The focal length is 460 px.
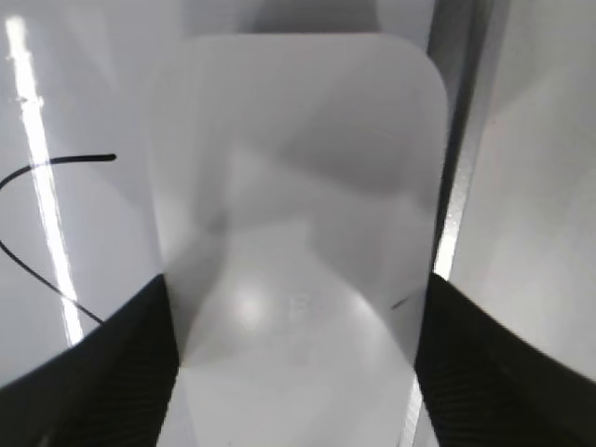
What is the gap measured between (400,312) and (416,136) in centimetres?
4.3

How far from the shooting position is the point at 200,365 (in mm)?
115

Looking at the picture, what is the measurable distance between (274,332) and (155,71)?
0.078 meters

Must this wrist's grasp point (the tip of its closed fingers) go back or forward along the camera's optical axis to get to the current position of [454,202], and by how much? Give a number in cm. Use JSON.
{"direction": "forward", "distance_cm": 2.0}

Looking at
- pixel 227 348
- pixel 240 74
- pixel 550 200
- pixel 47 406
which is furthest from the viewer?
pixel 550 200

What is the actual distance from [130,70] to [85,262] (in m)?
0.070

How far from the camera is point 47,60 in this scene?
12.8 cm

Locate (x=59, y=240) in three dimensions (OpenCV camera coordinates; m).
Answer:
(-0.081, 0.011, 0.155)

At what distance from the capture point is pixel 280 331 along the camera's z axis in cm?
11.0

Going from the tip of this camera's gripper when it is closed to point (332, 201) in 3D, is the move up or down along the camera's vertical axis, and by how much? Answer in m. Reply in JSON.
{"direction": "up", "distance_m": 0.026}

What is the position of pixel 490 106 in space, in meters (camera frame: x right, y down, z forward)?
(0.054, -0.028, 0.131)

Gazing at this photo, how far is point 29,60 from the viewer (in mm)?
129

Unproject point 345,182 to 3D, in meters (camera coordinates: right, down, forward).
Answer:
(0.010, -0.005, 0.095)

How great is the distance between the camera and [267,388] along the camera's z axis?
118 mm

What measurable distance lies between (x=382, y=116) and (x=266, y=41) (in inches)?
1.04

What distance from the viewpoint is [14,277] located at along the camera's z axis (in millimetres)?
164

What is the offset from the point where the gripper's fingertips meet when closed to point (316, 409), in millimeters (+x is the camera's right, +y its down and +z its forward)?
(5, 28, 0)

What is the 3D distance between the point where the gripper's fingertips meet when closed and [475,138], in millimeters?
69

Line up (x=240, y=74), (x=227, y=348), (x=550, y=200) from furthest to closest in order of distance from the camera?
(x=550, y=200)
(x=227, y=348)
(x=240, y=74)

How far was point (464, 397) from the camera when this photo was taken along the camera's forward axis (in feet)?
0.285

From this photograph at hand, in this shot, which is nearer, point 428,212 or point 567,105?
point 428,212

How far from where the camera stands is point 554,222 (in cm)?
14.7

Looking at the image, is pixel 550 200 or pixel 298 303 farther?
pixel 550 200

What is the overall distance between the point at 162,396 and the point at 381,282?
0.055 meters

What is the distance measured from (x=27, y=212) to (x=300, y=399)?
4.18 inches

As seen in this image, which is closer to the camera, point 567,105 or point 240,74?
point 240,74

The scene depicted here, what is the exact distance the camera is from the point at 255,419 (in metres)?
0.123
